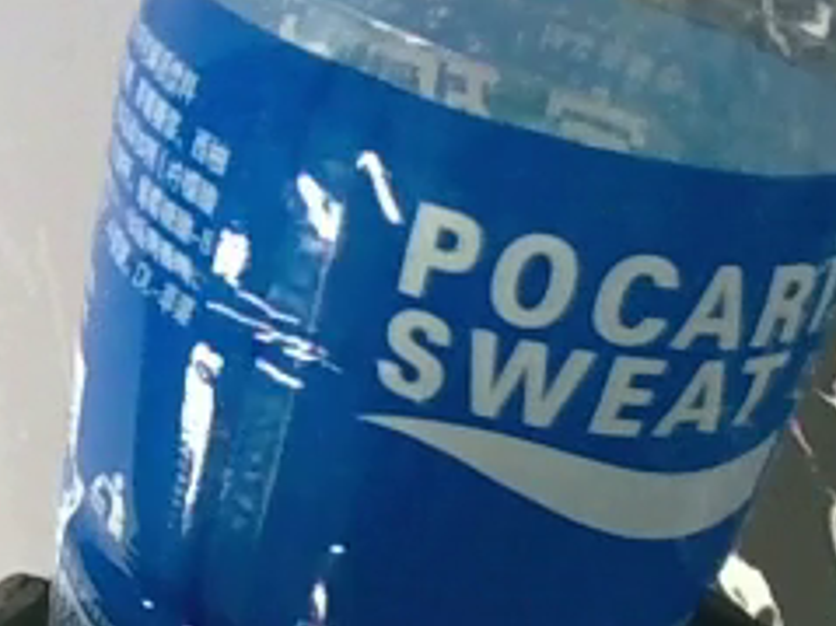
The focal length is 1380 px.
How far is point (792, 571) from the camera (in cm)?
34.7
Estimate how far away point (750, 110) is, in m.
0.096
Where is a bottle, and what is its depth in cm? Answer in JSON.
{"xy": [498, 152], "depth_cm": 9.1}
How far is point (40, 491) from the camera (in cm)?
66.5
